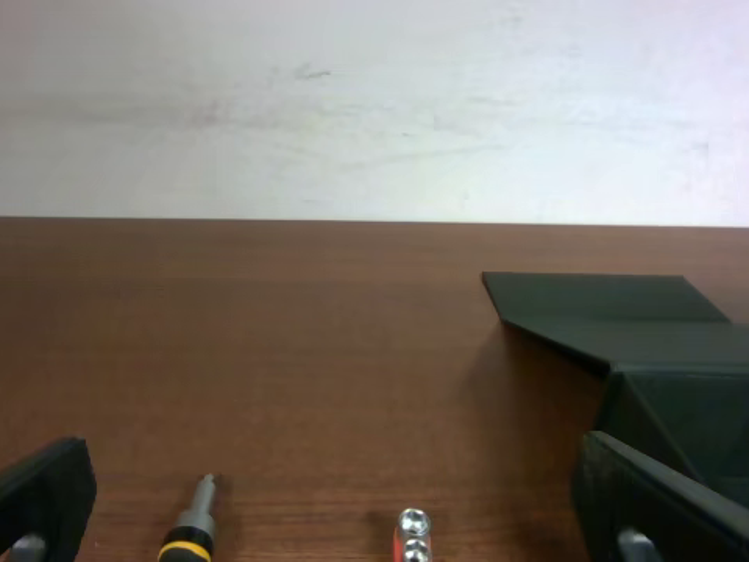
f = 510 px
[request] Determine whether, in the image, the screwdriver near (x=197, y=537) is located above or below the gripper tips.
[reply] below
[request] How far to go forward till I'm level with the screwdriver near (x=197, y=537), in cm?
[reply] 9 centimetres
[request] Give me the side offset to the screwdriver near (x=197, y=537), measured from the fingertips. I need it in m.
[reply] 0.07 metres to the left
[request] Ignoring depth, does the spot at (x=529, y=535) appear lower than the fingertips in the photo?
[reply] yes
